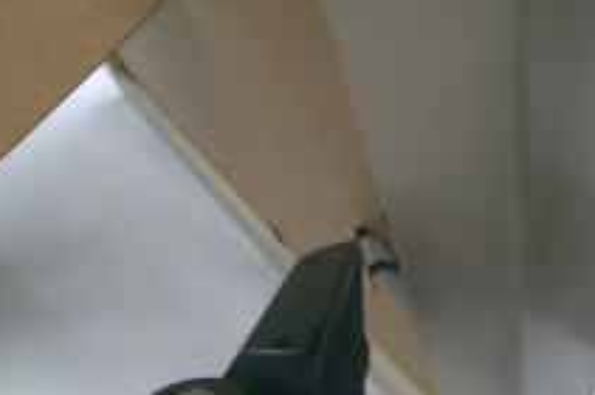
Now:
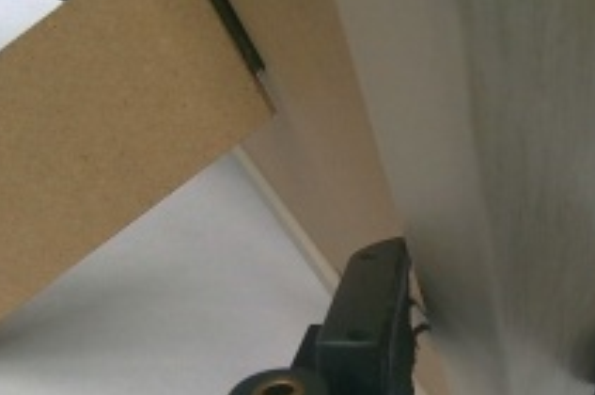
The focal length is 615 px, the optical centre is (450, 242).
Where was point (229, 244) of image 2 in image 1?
[152, 203]
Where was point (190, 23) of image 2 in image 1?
out of view
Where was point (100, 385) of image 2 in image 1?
out of view
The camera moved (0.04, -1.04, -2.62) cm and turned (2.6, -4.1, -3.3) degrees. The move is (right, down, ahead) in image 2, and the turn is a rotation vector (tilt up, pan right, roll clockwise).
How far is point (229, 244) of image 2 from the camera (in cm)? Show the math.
In image 1: (152, 203)
Lens distortion: small
Without the rotation = (152, 203) rotated by (-2.6, 4.1, 3.3) degrees = (207, 216)
Parallax in y = 216 - 244 = -28 px
Pixels from centre = 216 - 242 = -26 px
Depth = (focal length × move down - pixels from centre × move ahead) / parallax = (615 × (-1.04) - (-26) × (-2.62)) / (-28) = (-639.6 - 68.12) / (-28) = -707.72 / (-28) = 25.3 cm
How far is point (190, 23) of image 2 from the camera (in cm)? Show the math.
In image 1: out of view, so can't triangulate
Depth ≈ 15.6 cm
